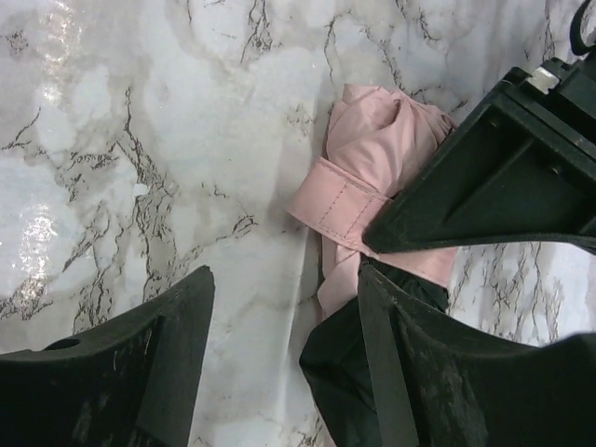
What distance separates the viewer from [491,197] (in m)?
0.154

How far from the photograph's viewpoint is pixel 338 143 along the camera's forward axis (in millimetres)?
173

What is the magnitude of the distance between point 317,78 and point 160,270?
12.3 centimetres

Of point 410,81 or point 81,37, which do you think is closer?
point 81,37

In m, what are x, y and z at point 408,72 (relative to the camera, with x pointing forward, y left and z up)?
(0.207, -0.061, 0.087)

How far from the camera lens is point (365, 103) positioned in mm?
165

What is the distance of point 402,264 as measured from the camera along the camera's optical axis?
6.69 inches

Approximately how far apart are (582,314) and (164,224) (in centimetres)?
33.2

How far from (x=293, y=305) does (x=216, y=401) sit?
64 mm

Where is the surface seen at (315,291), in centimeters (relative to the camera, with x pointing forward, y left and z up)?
(20.4, -0.8, -3.6)

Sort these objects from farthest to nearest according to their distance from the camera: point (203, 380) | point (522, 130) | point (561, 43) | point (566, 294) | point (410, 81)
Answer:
point (566, 294) > point (561, 43) > point (410, 81) > point (203, 380) > point (522, 130)

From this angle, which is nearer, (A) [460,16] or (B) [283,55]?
(B) [283,55]

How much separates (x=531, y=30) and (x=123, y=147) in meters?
0.259

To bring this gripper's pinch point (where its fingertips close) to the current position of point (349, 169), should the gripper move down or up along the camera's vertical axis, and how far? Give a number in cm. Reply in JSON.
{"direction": "up", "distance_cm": 4.5}

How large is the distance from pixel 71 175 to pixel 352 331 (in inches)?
5.50

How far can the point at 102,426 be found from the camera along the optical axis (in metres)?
0.070

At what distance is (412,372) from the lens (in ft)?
0.284

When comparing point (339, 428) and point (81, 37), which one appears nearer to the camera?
point (81, 37)

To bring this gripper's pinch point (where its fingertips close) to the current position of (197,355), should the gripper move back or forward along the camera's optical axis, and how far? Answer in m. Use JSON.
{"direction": "back", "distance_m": 0.018}

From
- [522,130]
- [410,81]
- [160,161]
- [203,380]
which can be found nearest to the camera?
[522,130]

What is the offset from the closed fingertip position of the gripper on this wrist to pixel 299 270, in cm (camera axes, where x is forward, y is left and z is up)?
(5.0, -0.5, -0.5)

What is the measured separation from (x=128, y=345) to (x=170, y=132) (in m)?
0.113

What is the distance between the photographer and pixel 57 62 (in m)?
0.147

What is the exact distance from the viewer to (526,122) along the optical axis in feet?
0.449

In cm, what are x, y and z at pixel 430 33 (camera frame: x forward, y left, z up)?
(20.9, -7.5, 11.1)

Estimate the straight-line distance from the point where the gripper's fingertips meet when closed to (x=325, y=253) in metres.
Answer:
0.041

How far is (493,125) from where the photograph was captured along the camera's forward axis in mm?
147
